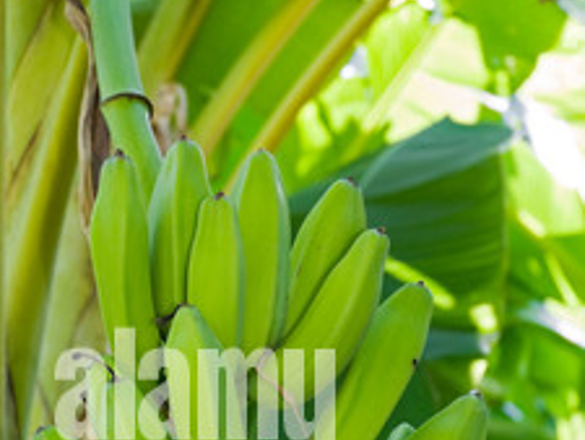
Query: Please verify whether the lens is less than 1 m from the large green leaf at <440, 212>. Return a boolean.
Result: false
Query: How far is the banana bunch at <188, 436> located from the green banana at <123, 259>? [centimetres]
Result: approx. 15.1 cm
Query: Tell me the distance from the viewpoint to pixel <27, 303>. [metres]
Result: approx. 1.817 m
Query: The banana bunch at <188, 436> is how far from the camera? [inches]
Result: approx. 54.1 in
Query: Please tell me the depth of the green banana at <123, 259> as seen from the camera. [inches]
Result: approx. 57.3 in
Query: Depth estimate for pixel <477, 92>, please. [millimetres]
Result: approx. 2861 mm
